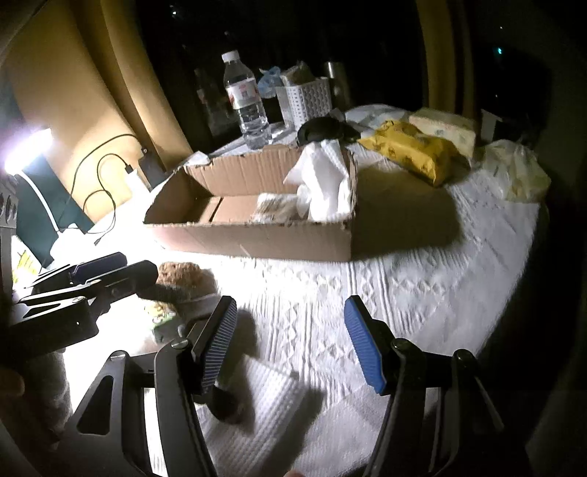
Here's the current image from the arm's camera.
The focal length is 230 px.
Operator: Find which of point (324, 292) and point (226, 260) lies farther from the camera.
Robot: Point (226, 260).
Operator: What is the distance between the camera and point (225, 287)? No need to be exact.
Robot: 24cm.
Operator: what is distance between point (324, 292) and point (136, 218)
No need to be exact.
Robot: 40cm.
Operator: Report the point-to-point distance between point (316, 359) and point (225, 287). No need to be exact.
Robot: 12cm.
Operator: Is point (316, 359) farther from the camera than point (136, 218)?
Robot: No.
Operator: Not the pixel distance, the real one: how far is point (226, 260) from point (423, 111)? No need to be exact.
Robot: 41cm.
